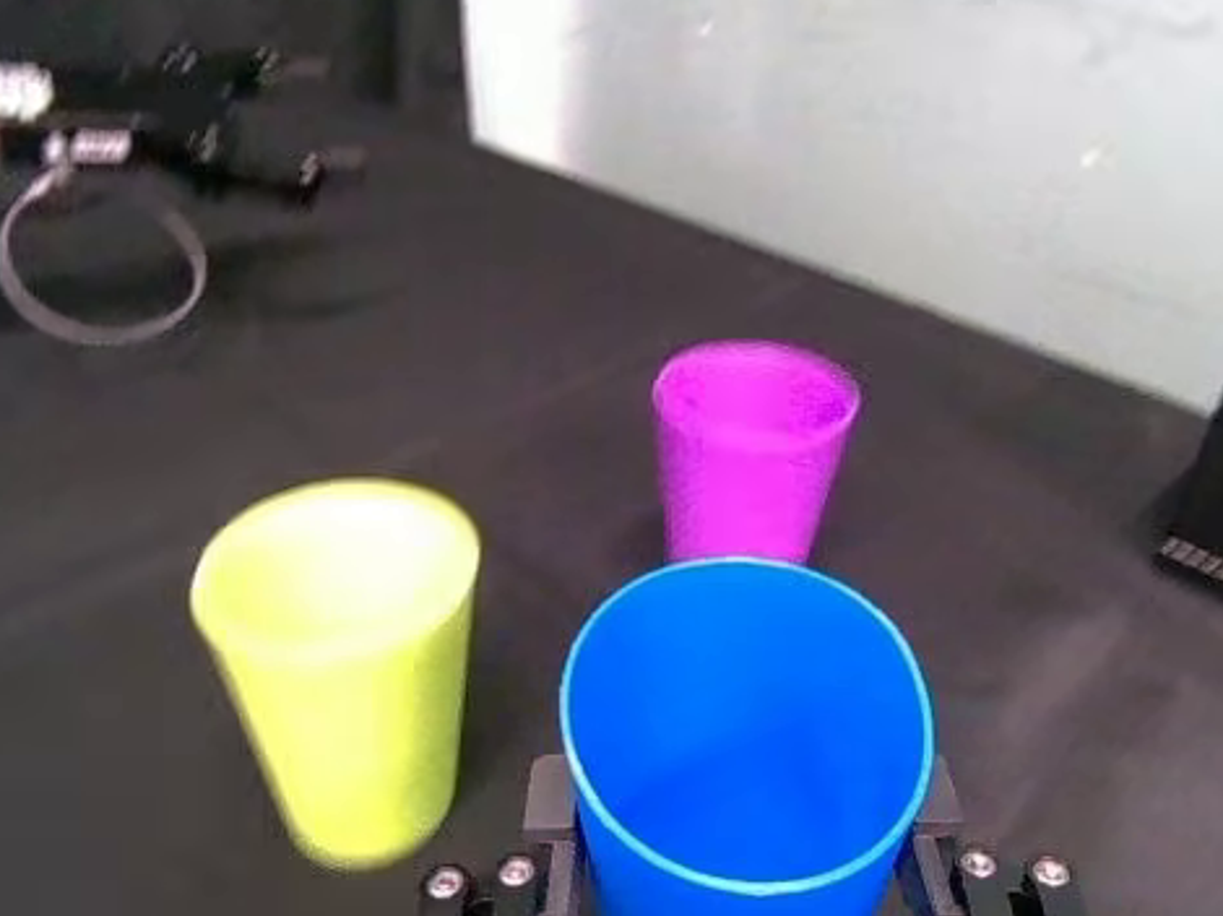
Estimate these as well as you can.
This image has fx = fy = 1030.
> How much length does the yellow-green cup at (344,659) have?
9.7 cm
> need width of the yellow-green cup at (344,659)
5.8 cm
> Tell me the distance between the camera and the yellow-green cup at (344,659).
21.2 cm
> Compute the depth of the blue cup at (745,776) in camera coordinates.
20.0 cm
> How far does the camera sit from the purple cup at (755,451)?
30.0 cm
